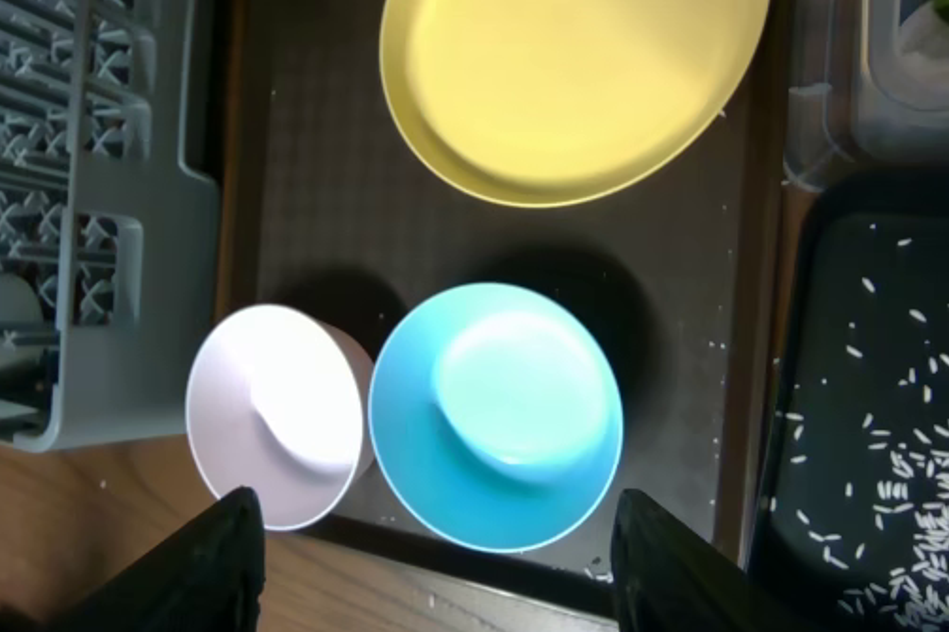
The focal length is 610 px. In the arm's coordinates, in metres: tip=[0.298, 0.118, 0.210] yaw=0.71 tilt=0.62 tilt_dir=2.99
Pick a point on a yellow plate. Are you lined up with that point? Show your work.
Yellow plate: at (559, 82)
Going straight down, the gripper lands at: (617, 410)
Offset right in the image: about -0.031 m
Offset up in the image: about 0.159 m
Image right, in the arm's axes = (cos(yaw), sin(yaw)) = (cos(0.71), sin(0.71)) = (0.758, 0.652)
Image up, in the arm's axes = (-sin(yaw), cos(yaw)) = (-0.652, 0.758)
Move = offset right * image right + offset up * image up = -0.031 * (0.758, 0.652) + 0.159 * (-0.652, 0.758) = (-0.127, 0.100) m
Target = tip + move = (0.298, 0.118) + (-0.127, 0.100) = (0.171, 0.218) m
Distance to move = sqrt((-0.127)^2 + 0.100^2) = 0.162 m
Lined up (within 0.02 m)? 0.162 >= 0.02, so no
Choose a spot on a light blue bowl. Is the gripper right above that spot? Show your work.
Light blue bowl: at (497, 417)
Going straight down, the gripper lands at: (617, 410)
Offset right in the image: about -0.065 m
Offset up in the image: about -0.010 m
Image right, in the arm's axes = (cos(yaw), sin(yaw)) = (cos(0.71), sin(0.71)) = (0.758, 0.652)
Image up, in the arm's axes = (-sin(yaw), cos(yaw)) = (-0.652, 0.758)
Move = offset right * image right + offset up * image up = -0.065 * (0.758, 0.652) + (-0.010) * (-0.652, 0.758) = (-0.043, -0.050) m
Target = tip + move = (0.298, 0.118) + (-0.043, -0.050) = (0.255, 0.068) m
Distance to move = sqrt((-0.043)^2 + (-0.050)^2) = 0.066 m
Lined up (within 0.02 m)? 0.066 >= 0.02, so no
